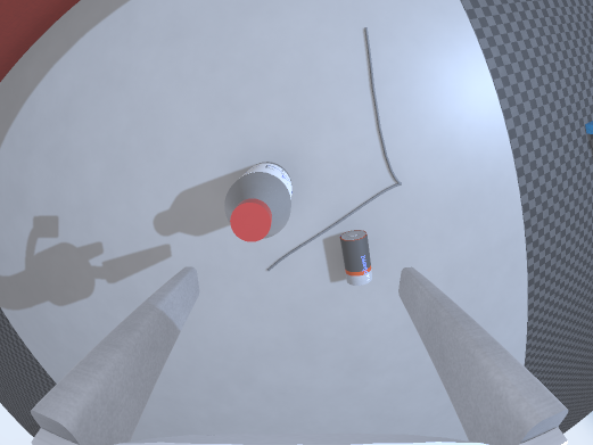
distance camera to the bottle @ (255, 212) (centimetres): 21.3
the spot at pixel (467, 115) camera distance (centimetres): 32.4
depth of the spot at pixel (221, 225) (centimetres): 36.6
